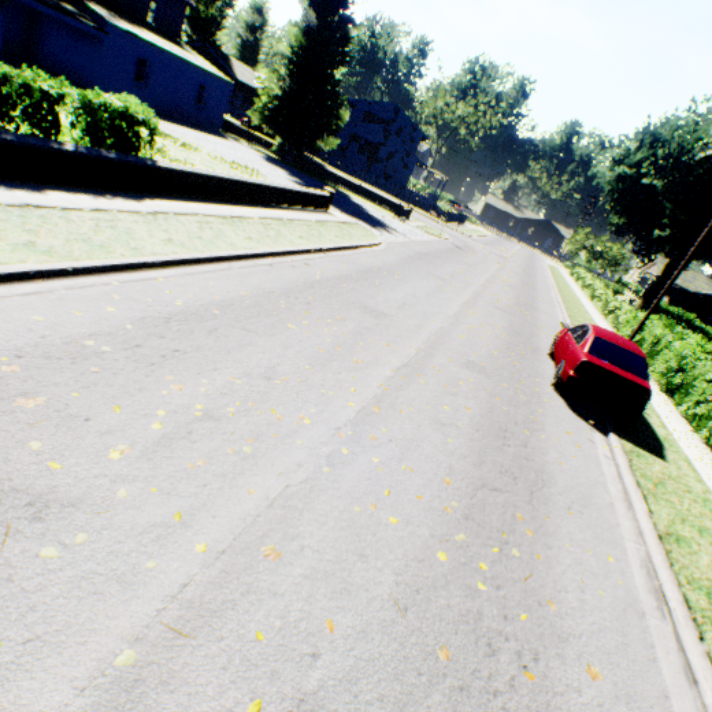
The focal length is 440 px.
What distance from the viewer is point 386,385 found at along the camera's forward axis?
715cm

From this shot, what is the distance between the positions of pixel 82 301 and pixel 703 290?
62.0 metres

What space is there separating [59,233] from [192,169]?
5.98 meters

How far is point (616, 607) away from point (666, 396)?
12818 mm

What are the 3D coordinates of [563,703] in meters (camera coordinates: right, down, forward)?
(1.67, 2.78, 3.40)

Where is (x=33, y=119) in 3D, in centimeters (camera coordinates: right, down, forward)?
(-629, -463, 903)

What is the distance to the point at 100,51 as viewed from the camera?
23.8 meters

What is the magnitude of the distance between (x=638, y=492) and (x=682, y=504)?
1038mm

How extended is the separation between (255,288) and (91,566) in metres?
6.27

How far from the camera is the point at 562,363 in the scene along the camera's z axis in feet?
34.9

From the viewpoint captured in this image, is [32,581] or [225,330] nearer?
[32,581]

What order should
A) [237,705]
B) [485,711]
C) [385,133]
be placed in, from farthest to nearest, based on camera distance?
1. [385,133]
2. [485,711]
3. [237,705]

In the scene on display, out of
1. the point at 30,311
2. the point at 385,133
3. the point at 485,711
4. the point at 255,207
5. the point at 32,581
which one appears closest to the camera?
the point at 32,581

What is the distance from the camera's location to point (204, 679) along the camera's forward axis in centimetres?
269

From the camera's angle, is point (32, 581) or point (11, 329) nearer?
point (32, 581)

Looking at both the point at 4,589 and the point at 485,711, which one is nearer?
the point at 4,589

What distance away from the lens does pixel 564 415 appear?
9.24 m

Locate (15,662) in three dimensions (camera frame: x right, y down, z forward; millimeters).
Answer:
(-1827, 1655, 2469)

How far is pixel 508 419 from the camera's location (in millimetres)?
7854

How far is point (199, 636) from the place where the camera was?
2.89 m

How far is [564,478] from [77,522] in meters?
6.37

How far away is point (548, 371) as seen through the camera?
463 inches

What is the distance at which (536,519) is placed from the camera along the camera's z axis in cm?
545
